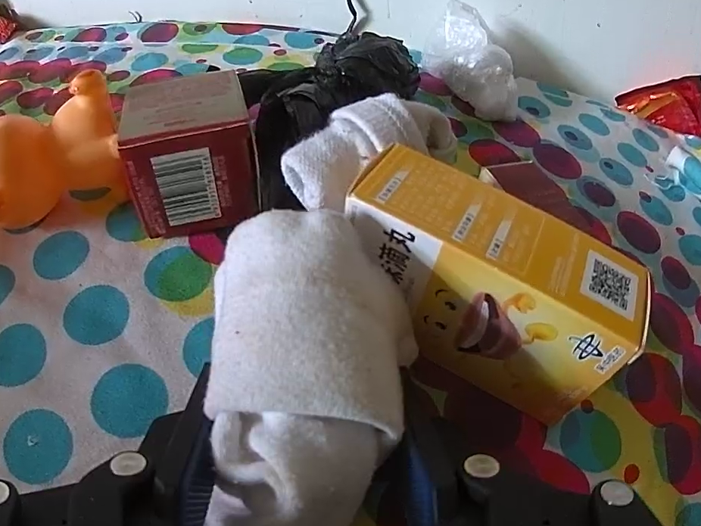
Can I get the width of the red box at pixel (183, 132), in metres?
Around 0.043 metres.

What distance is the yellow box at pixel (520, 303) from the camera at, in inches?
Around 4.1 inches.

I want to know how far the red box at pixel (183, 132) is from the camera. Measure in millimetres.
Around 140 millimetres.

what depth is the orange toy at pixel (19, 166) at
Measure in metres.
Around 0.143 metres.

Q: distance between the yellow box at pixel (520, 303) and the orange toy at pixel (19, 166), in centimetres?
Around 16.6 centimetres.

